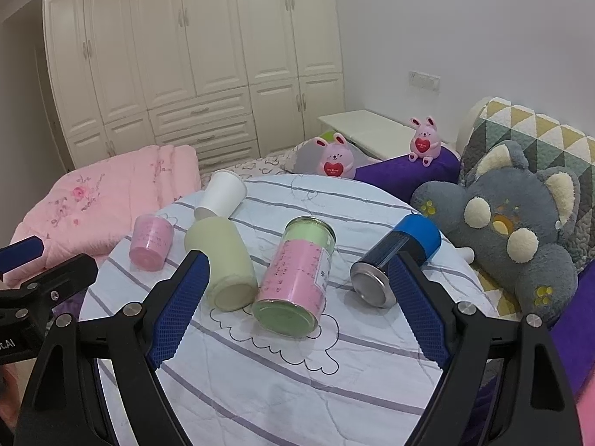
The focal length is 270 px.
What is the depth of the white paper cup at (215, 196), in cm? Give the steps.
Physical size ≈ 6.3 cm
Edges: (204, 190), (237, 207)
Size in the image = √((237 - 204)² + (207 - 190)²) = 37 px
Distance = focal length · physical size / size in the image = 270 · 6.3 / 37 = 46.0 cm
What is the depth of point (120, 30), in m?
1.38
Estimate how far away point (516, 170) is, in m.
0.58
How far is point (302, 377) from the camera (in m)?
0.21
